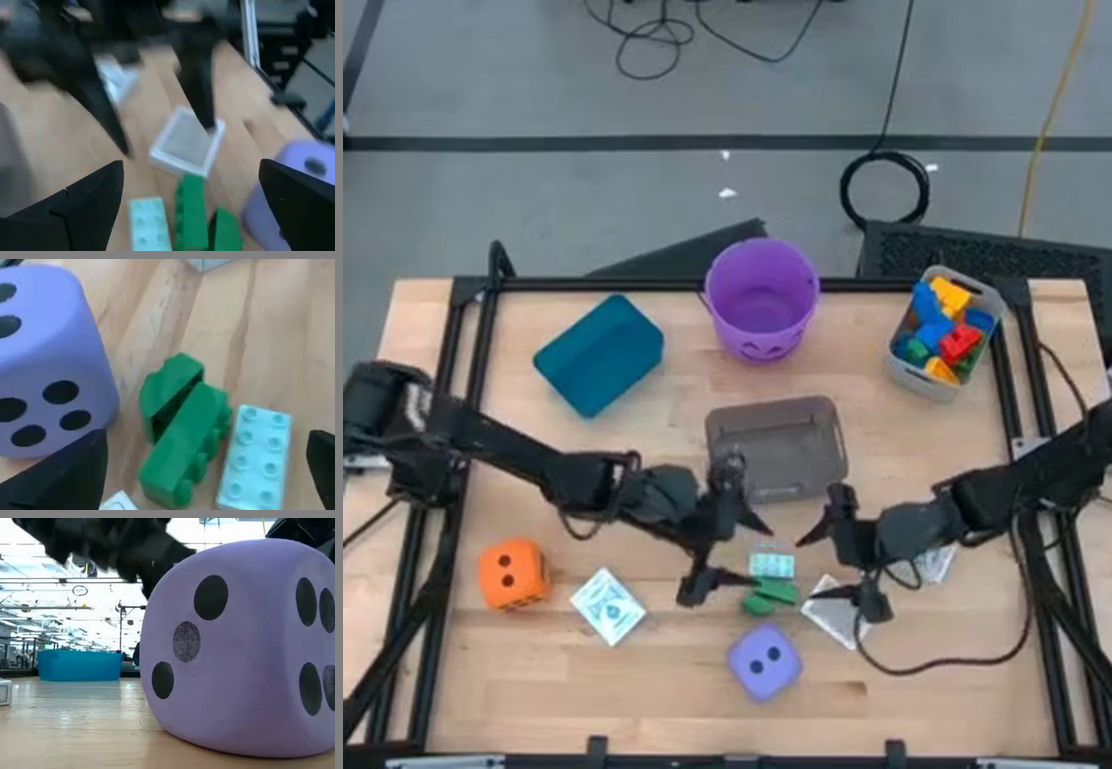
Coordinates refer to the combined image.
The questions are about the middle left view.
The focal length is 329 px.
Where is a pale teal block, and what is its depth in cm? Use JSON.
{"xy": [255, 461], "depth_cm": 18.1}
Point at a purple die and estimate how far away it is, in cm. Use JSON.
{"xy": [17, 356], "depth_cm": 14.1}
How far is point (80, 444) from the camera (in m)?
0.092
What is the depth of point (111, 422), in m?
0.210
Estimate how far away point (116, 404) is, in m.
0.201
